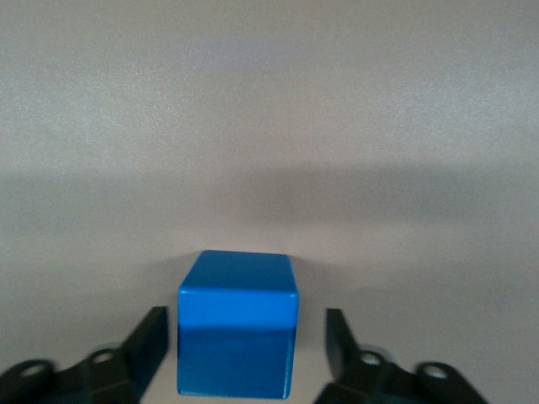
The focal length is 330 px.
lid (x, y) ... not in view
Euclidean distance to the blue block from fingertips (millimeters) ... 34
